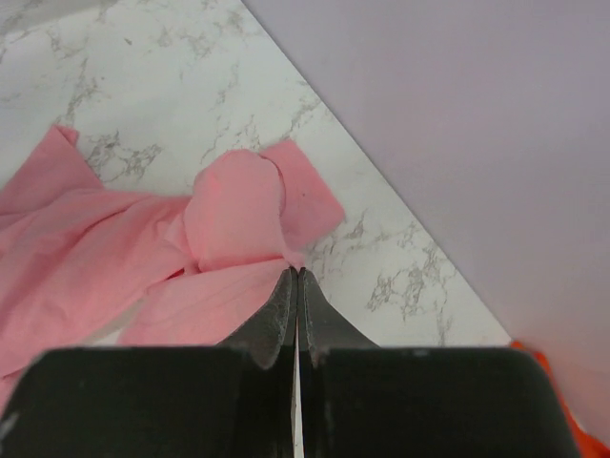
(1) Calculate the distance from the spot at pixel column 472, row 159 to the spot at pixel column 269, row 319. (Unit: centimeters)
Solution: About 35 cm.
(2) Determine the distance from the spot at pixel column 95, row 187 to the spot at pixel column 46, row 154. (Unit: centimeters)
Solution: About 6 cm.
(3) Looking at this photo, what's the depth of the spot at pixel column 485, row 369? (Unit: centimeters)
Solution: About 3 cm.
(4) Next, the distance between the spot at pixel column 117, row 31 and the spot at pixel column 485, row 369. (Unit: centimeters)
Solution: About 56 cm.
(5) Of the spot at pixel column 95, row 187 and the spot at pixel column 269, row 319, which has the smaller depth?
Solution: The spot at pixel column 269, row 319.
